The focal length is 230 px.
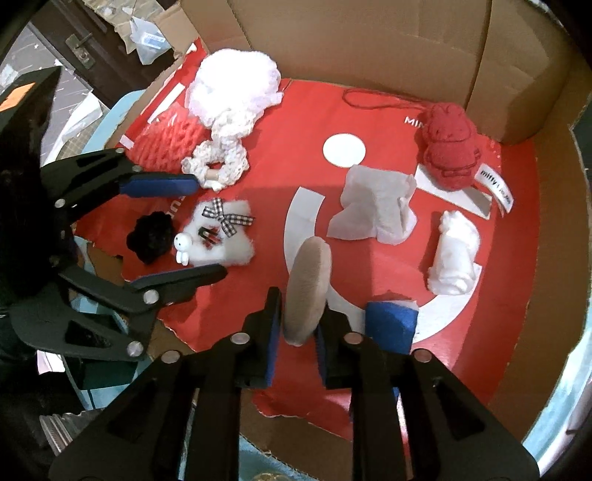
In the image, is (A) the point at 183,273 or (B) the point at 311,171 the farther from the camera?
(B) the point at 311,171

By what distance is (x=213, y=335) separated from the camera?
0.448ft

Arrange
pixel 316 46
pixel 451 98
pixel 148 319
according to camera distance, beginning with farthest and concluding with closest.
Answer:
pixel 316 46 → pixel 451 98 → pixel 148 319

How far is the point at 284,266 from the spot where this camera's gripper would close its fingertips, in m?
0.02

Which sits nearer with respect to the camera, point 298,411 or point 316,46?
point 298,411

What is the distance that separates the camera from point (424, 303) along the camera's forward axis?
115mm

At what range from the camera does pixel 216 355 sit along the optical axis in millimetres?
66

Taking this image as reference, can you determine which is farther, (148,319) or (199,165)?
(199,165)

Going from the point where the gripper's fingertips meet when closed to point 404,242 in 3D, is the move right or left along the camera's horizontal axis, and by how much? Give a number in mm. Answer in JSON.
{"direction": "right", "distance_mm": 67}

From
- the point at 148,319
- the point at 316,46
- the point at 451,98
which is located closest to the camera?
the point at 148,319

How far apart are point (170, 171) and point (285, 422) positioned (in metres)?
0.20

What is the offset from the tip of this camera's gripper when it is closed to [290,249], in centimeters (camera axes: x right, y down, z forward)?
(-0.3, -2.8, 1.4)

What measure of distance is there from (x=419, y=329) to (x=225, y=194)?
16.5 cm

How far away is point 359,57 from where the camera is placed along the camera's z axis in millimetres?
139

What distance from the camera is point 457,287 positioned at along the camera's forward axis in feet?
0.31

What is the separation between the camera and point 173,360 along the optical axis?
0.205 feet

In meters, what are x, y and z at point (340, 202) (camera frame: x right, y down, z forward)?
(0.030, -0.021, 0.143)

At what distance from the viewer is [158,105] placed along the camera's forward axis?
18.5 centimetres

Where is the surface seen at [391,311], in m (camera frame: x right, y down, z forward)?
(0.050, 0.039, 0.106)

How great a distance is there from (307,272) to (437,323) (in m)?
0.09

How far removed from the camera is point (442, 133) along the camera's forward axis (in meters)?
0.12

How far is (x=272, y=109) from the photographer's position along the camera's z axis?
18.9cm

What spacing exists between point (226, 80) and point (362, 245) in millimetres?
157

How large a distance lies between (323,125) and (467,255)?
0.14 metres

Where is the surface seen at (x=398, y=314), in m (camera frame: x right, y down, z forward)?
(0.053, 0.040, 0.103)

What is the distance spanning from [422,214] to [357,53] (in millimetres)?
138

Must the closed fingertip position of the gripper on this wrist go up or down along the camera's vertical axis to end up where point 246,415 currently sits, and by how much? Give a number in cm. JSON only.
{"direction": "down", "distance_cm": 6.2}
